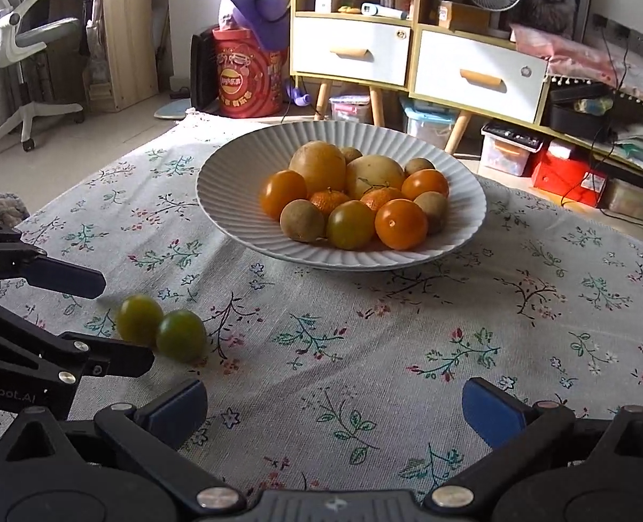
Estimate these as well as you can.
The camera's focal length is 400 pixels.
Input: Estimate the true distance between the surface at column 610, row 388 and the surface at column 334, row 387.
Output: 16.7 centimetres.
Input: Is the surface at column 54, row 433 or is the surface at column 610, row 388 the farther one from the camera?
Output: The surface at column 610, row 388.
Input: What depth would a depth sensor at the camera report for the surface at column 52, row 274?
Output: 18.7 centimetres.
Input: which one is more distant the surface at column 211, row 238 or the surface at column 508, row 169
Output: The surface at column 508, row 169.
Input: What's the range from the camera to the surface at column 560, row 180?
Output: 100.8 centimetres.
Input: Camera distance of the surface at column 334, row 387?
Output: 19.0 centimetres.
